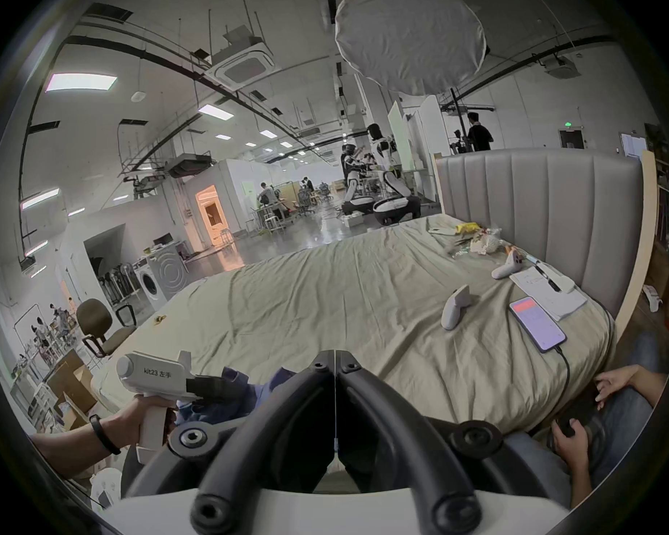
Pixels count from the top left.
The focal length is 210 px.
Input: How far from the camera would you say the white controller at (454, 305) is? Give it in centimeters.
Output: roughly 41.8 centimeters
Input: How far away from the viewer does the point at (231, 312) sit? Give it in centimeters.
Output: roughly 74.2 centimeters
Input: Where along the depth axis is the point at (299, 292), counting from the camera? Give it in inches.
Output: roughly 29.8 inches
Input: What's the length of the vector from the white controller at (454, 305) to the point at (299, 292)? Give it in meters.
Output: roughly 0.532 meters
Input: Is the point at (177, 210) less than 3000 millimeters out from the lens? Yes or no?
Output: no
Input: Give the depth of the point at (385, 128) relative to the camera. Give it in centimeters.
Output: roughly 501.9 centimeters
